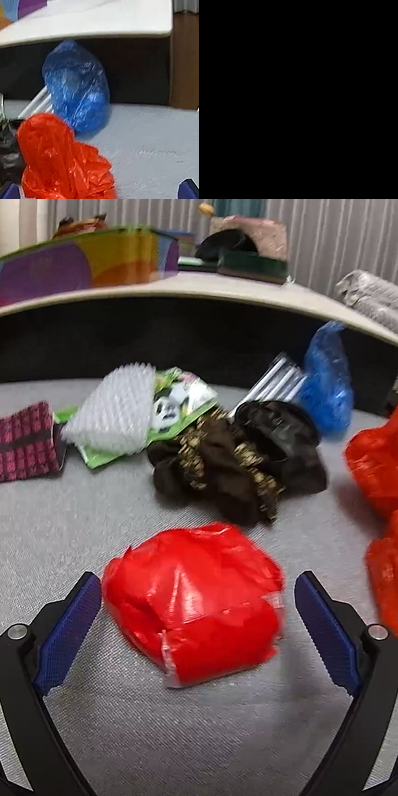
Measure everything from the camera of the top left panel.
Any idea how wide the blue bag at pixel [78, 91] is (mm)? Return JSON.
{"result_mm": 70}
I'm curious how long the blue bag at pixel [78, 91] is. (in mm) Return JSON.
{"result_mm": 114}
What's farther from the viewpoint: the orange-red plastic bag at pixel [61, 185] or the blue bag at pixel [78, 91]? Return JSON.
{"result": "blue bag"}
